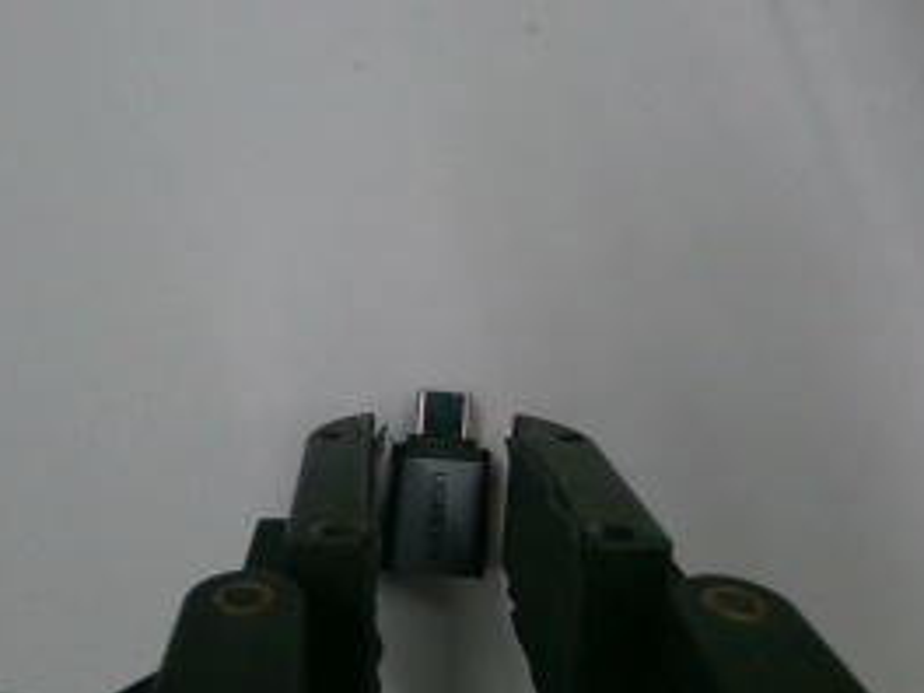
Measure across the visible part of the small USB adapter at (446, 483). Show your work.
Physical span: about 1.1 cm
Endpoints: (391, 481), (486, 486)
Span in the image = sqrt((486 - 391)^2 + (486 - 481)^2) = 95 px
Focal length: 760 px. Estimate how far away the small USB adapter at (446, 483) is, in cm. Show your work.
Distance = focal length * physical span / span in the image = 760 * 1.1 / 95 = 8.8 cm
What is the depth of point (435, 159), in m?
0.12
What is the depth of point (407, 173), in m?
0.12
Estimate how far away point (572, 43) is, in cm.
12.6
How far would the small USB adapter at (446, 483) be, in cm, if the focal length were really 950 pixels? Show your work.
Distance = focal length * physical span / span in the image = 950 * 1.1 / 95 = 11.0 cm
